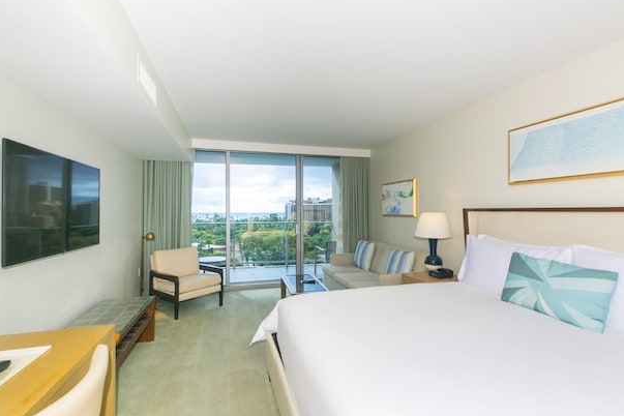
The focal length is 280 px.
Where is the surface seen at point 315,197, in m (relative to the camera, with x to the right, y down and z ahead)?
(0.06, -0.21, 5.34)

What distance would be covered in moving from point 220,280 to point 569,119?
4.18 metres

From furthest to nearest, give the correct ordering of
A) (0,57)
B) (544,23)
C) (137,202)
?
(137,202) > (544,23) > (0,57)

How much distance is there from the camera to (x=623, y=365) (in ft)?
4.03

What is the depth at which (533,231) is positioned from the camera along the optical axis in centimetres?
245

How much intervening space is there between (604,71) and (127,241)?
5193mm

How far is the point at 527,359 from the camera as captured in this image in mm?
1266

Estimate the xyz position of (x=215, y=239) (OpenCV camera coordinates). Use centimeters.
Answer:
(-167, 55, 490)

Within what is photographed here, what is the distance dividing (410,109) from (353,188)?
2.31m

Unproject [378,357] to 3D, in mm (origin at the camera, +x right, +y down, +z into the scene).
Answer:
(300, 676, 1277)

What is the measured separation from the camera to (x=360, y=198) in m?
5.47

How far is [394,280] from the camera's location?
3338mm

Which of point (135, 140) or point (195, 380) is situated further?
point (135, 140)

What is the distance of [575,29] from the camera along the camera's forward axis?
1831mm

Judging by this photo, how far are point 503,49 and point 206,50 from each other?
2174 mm

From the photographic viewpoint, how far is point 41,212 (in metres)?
1.86

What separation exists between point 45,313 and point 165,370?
39.3 inches

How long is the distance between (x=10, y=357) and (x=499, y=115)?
12.7ft

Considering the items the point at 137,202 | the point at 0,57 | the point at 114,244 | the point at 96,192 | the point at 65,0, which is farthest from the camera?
the point at 137,202

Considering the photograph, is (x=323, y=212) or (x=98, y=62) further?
(x=323, y=212)

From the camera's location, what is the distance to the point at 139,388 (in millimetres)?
2172

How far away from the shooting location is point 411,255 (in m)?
3.64

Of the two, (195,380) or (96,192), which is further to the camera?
(96,192)
